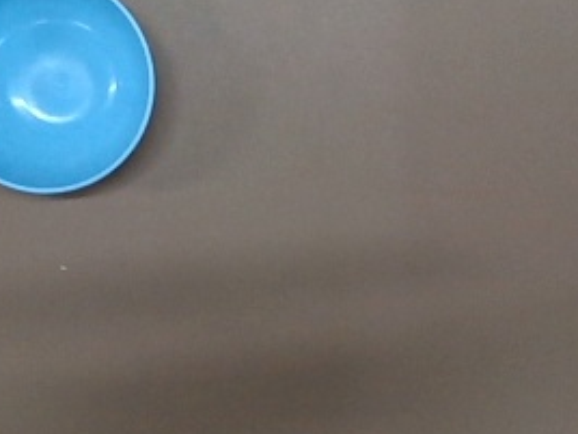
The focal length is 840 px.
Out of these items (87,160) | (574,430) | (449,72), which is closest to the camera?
(87,160)

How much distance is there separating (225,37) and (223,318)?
190 millimetres

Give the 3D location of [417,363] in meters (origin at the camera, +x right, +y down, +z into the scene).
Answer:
(0.090, 0.103, 0.592)

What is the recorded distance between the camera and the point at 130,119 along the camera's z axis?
1.717ft

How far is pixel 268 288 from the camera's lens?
576mm

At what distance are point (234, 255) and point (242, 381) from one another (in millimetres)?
89

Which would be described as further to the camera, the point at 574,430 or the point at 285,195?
the point at 574,430

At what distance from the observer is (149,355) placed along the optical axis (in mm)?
575

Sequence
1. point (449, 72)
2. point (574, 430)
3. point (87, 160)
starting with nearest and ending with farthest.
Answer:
point (87, 160) < point (449, 72) < point (574, 430)

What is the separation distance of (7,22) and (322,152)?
0.719ft

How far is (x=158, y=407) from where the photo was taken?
1.905 feet

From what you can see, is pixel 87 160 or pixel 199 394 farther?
pixel 199 394

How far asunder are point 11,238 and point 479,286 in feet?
1.059

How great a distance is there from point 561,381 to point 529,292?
7.0 centimetres

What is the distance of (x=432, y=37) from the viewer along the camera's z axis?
56.1 centimetres

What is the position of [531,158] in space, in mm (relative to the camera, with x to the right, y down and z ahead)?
(165, -40, 579)

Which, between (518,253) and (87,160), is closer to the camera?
(87,160)

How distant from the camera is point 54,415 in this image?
57.5 centimetres

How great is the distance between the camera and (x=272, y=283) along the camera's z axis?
57.6cm

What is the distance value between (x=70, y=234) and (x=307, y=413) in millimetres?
207

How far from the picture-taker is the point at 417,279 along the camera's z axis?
0.584 metres

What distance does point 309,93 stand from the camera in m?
0.559

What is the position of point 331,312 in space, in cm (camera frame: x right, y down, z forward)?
(2.9, 6.6, 58.2)
